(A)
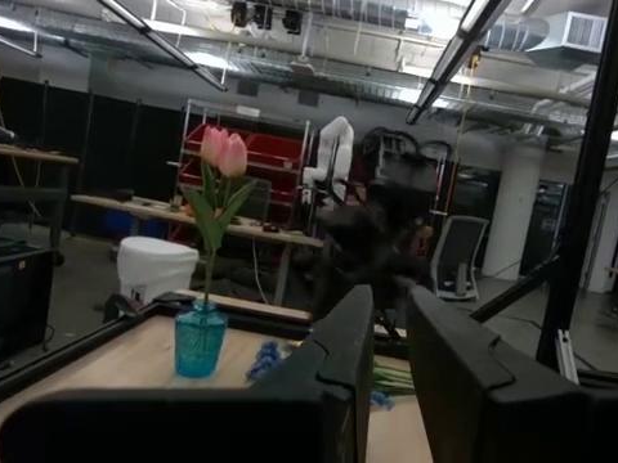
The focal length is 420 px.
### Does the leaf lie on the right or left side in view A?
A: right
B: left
B

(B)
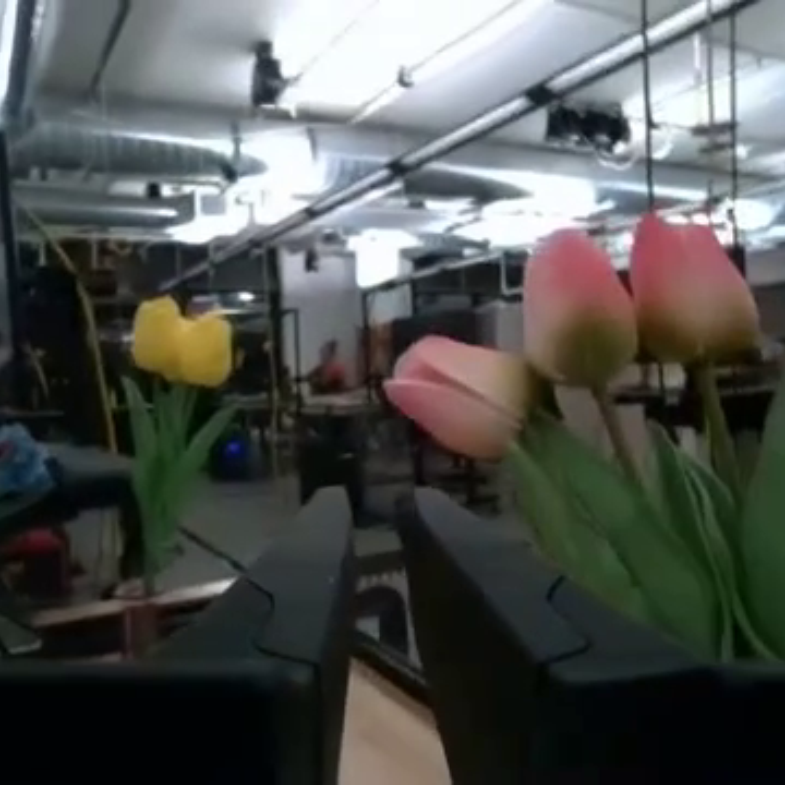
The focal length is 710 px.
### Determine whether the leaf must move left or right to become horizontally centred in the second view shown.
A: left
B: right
A

